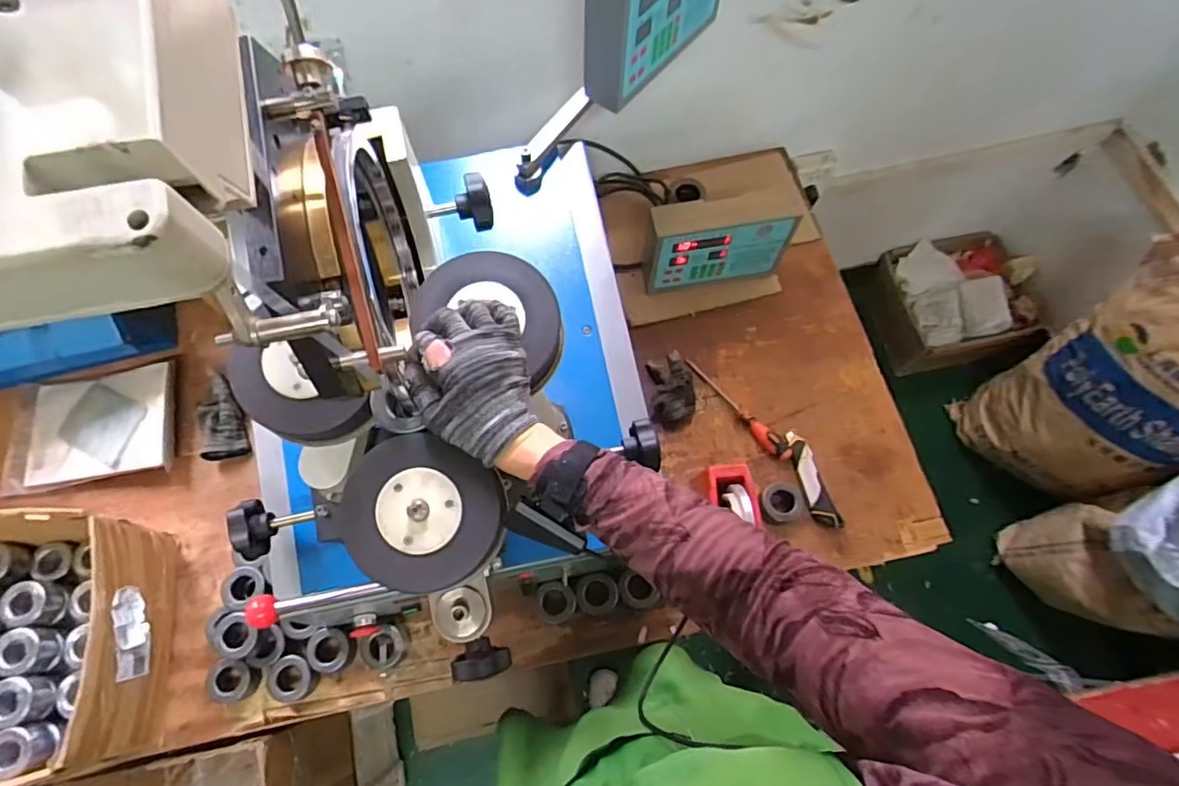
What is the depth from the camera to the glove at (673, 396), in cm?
92.2
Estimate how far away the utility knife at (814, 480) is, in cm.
88.2
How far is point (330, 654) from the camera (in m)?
0.807
